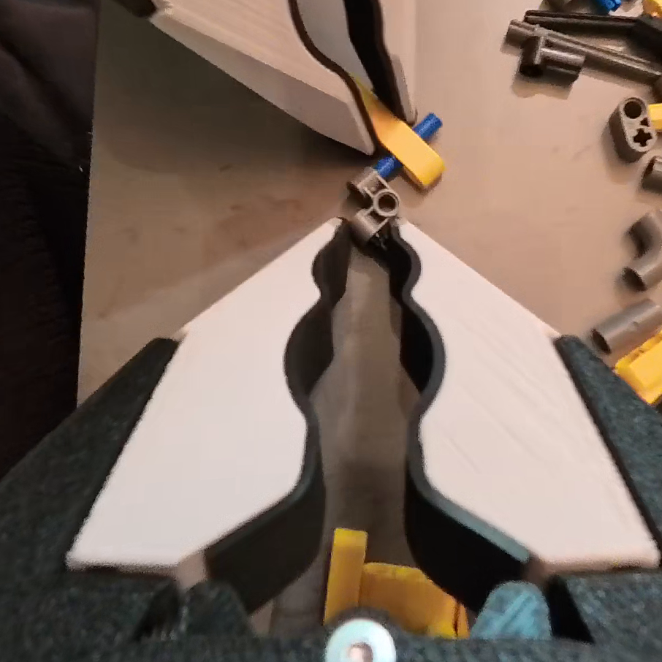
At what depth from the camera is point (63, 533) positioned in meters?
0.071

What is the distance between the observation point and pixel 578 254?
150 millimetres

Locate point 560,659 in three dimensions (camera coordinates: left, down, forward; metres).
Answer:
(-0.021, 0.029, 0.053)

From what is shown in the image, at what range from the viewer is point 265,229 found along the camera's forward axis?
0.162 m

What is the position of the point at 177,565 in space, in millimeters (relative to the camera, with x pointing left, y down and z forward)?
(16, 25, 67)

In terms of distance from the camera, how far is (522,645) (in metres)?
0.054

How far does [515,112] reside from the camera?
0.154 meters

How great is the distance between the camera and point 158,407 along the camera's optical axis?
0.282 feet

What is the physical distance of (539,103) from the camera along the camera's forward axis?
0.502 feet

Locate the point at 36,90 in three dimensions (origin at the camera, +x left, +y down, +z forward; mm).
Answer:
(140, -118, 289)

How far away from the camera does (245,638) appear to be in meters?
0.059

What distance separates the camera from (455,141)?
0.512 ft
